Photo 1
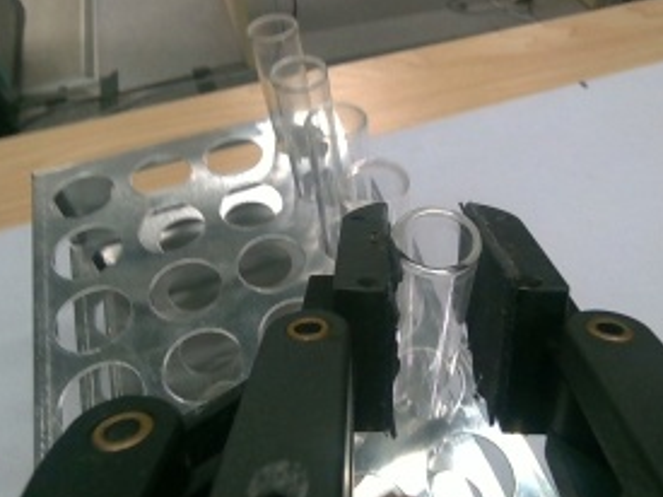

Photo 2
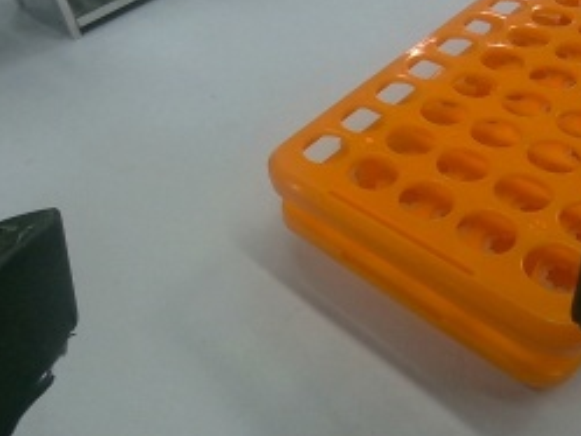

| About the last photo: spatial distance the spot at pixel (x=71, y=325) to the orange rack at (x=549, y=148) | 17 centimeters. |
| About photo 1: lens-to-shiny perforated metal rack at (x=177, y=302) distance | 14 centimeters. |
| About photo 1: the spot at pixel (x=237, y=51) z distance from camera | 161 centimeters. |
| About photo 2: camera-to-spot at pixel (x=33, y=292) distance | 8 centimeters. |
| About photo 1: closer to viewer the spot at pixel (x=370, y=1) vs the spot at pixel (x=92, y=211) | The spot at pixel (x=92, y=211). |
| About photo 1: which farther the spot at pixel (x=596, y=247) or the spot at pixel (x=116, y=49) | The spot at pixel (x=116, y=49). |
